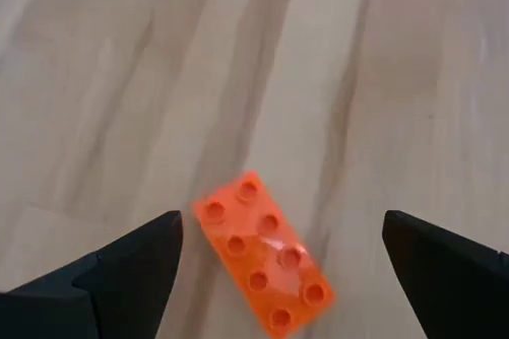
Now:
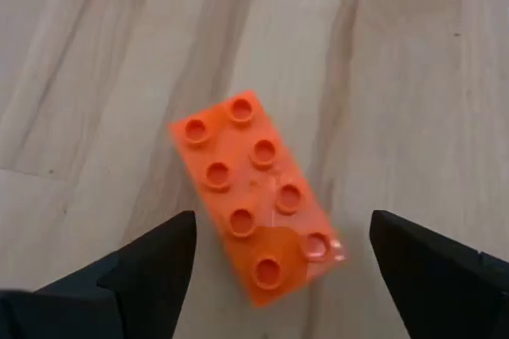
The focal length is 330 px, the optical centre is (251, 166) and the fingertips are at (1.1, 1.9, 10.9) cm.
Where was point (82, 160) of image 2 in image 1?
[127, 210]
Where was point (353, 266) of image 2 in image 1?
[343, 307]
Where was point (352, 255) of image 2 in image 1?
[342, 298]
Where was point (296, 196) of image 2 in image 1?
[296, 257]
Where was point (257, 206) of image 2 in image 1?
[266, 268]
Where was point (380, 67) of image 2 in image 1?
[370, 141]
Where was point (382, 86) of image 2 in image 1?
[371, 158]
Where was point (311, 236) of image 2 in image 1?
[310, 288]
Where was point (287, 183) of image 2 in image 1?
[288, 248]
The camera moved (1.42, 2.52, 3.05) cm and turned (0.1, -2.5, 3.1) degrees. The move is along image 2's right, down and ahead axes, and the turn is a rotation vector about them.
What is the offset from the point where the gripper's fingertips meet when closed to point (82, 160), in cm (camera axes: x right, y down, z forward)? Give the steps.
In image 1: (127, 210)
Lens distortion: small
Without the rotation = (127, 210) rotated by (-0.1, 2.5, -3.1) degrees = (146, 216)
Parallax in x = 146 - 82 = 64 px
Pixels from centre = 146 - 251 = -105 px
Depth = (focal length * move right - pixels from centre * move ahead) / parallax = (330 * 1.42 - (-105) * 3.05) / 64 = (468.6 - (-320.25)) / 64 = 788.85 / 64 = 12.3 cm
Right of the camera = (x - centre x) * depth / focal length = (82 - 251) * 12.3 / 330 = -6.3 cm
Down from the camera = (y - centre y) * depth / focal length = (160 - 166) * 12.3 / 330 = -0.2 cm
Offset = (right, down, depth) - fingertips = (-6.3, -0.2, 12.3) - (1.1, 1.9, 10.9) = (-7.4, -2.1, 1.4) cm
Between the fingers? no
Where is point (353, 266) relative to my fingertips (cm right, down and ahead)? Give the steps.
In image 1: (343, 307)
Lens distortion: small
Without the rotation = (343, 307) rotated by (-0.1, 2.5, -3.1) degrees = (366, 304)
Parallax in y = 304 - 266 = 38 px
Pixels from centre = 304 - 166 = 138 px
Depth = (focal length * move down - pixels from centre * move ahead) / parallax = (330 * 2.52 - 138 * 3.05) / 38 = (831.6 - 420.9) / 38 = 410.7 / 38 = 10.8 cm
Right of the camera = (x - centre x) * depth / focal length = (353 - 251) * 10.8 / 330 = 3.3 cm
Down from the camera = (y - centre y) * depth / focal length = (266 - 166) * 10.8 / 330 = 3.3 cm
Offset = (right, down, depth) - fingertips = (3.3, 3.3, 10.8) - (1.1, 1.9, 10.9) = (2.2, 1.4, -0.1) cm
Between the fingers? maybe
